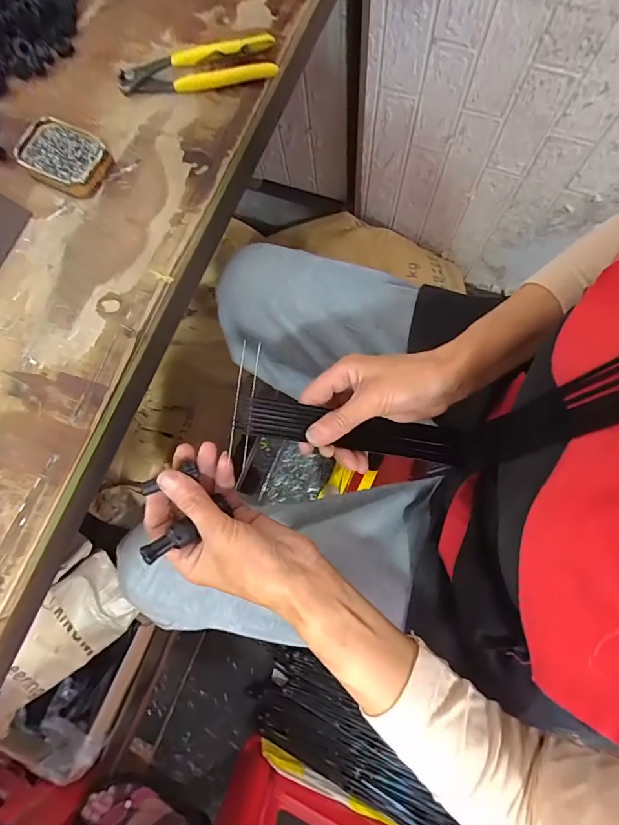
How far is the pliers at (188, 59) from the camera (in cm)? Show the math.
Opposite edges: (117, 76), (274, 46)
Physical size parallel to the image plane ≈ 16.7 cm
Size in pixels = √((274 - 117)² + (76 - 46)²) = 160 px
Focal length ≈ 410 px
Depth = focal length × physical size / size in pixels = 410 × 16.7 / 160 = 42.8 cm
